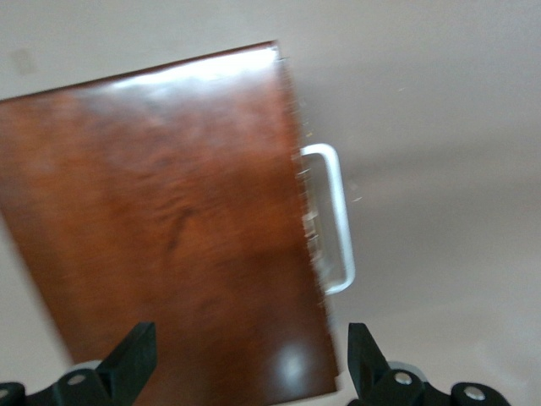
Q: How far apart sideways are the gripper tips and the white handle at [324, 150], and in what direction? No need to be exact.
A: 3 inches to the right
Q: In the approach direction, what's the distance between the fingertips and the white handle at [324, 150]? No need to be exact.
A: 13 inches
